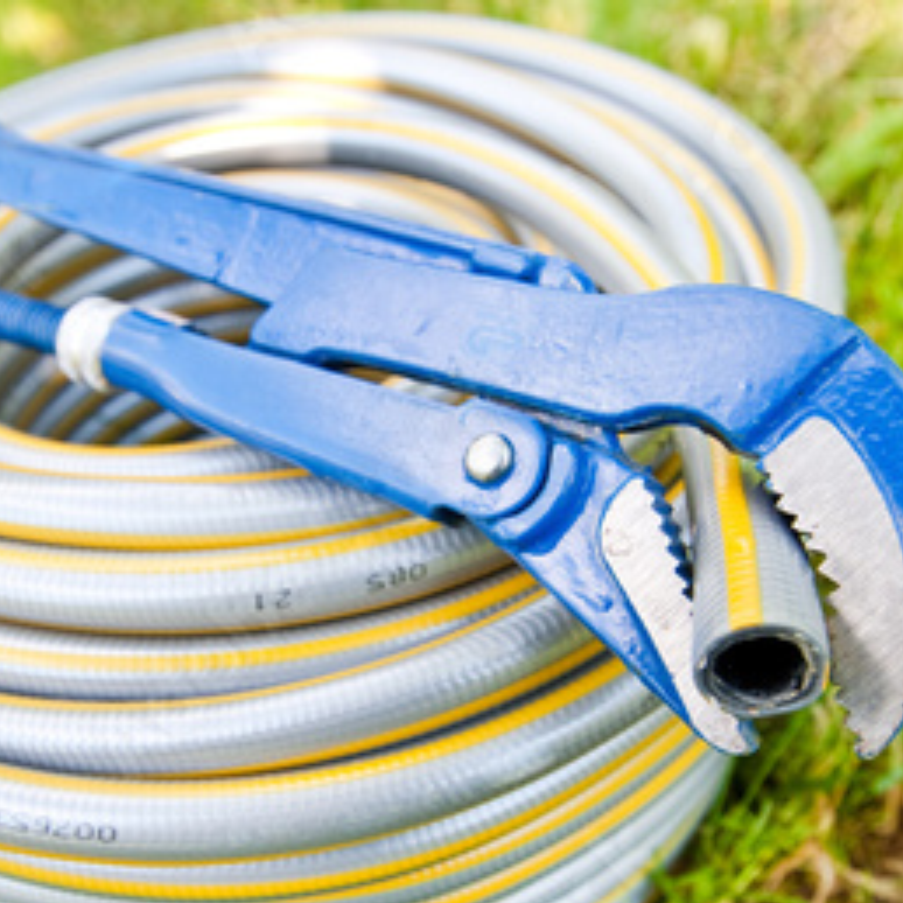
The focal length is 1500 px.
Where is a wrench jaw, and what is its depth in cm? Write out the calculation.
Pixel: (876, 533)
Edges: (855, 334), (894, 736)
Size in pixels = √((894 − 855)² + (736 − 334)²) = 404 px
Physical size ≈ 10.7 cm
Distance = focal length × physical size ÷ size in pixels = 1500 × 10.7 ÷ 404 = 39.7 cm
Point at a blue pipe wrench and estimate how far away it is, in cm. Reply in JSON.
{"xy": [516, 393], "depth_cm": 44.2}
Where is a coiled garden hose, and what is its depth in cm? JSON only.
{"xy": [183, 593], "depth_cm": 46.7}
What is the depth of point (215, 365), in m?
0.480
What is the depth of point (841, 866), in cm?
56.4
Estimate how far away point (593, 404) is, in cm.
43.0
